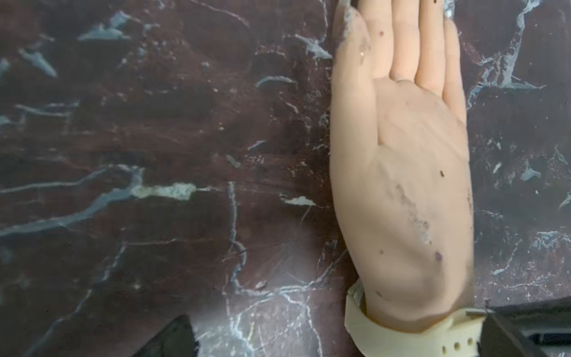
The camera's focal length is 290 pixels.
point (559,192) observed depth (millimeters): 203
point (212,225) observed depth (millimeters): 125
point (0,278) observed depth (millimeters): 108
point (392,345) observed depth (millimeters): 115
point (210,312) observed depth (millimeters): 127
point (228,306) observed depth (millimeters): 129
